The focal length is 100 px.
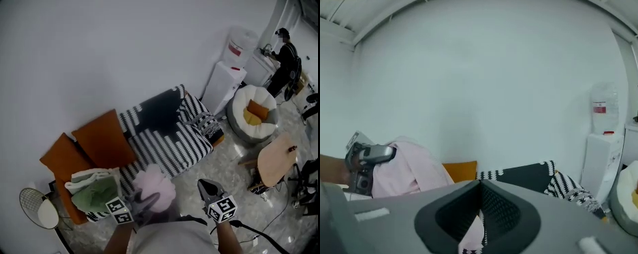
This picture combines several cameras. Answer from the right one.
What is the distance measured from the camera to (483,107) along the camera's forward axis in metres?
0.871

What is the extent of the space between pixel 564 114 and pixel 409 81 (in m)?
1.565

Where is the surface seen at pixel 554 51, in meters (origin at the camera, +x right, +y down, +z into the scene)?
(0.724, -0.744, 0.737)

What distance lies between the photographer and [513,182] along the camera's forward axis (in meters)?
0.825

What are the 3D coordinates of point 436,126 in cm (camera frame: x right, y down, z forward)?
(-39.6, -0.8, 92.5)

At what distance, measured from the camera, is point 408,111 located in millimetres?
937

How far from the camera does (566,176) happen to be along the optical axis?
0.689 metres

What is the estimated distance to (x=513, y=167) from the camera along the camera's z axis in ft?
2.898

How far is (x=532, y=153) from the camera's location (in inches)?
34.03

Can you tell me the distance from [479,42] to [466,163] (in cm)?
111.6

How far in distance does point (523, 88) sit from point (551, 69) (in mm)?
351

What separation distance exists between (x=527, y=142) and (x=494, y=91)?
53.5 cm

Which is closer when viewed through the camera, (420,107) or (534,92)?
(534,92)

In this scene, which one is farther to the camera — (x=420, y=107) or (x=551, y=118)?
(x=420, y=107)

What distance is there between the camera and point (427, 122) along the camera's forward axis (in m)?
0.929

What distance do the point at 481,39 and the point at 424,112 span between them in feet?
2.882

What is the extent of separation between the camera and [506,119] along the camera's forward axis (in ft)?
2.826

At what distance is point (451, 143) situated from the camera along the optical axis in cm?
92.7

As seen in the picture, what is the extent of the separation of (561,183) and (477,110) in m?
0.954

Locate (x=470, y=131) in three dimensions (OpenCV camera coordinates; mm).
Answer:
(-73, 36, 901)
